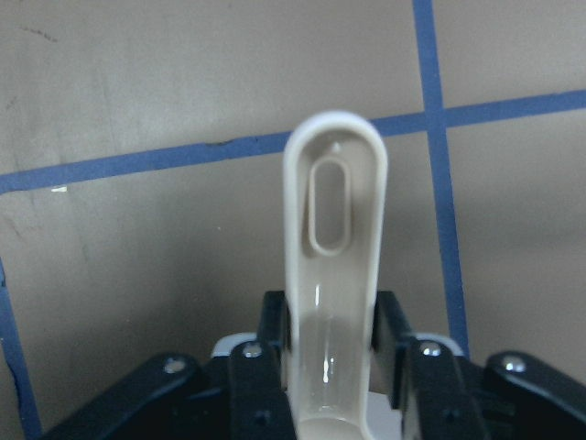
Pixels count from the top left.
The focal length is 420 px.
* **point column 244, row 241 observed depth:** 22.2 cm
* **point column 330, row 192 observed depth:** 20.9 cm
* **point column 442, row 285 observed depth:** 22.5 cm
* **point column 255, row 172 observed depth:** 21.9 cm
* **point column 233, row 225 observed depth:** 22.1 cm
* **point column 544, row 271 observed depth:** 22.5 cm
